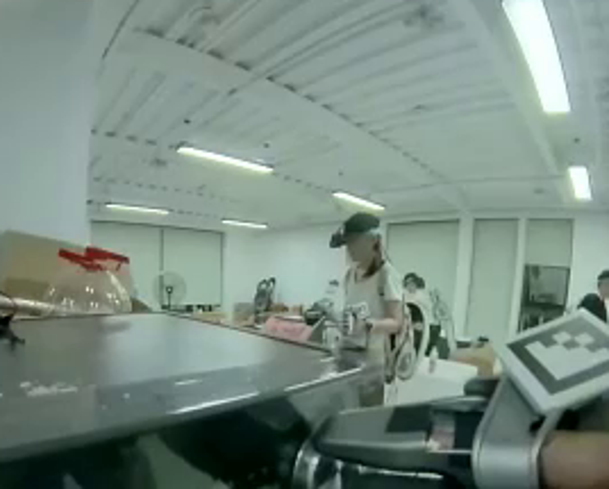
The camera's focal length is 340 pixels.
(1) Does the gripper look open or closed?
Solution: It's hard to tell from this view, because its jaws can't be seen clearly.
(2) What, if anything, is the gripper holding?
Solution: Nothing that can be seen
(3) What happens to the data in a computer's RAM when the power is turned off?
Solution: It is normally lost, because RAM only keeps data while it has power.
(4) Can you tell how far the spot at <314, 474> is from the camera?
Solution: It's 18 cm away.
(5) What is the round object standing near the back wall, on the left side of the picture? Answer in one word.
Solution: Fan
(6) Checking: how far is the spot at <314, 474> from the spot at pixel <512, 110>?
Solution: approx 355 cm
(7) I'm trying to figure out how much farther back the spot at pixel <123, 228> is than the spot at pixel <287, 85>. Any idea?
Solution: Approximately 264 cm.
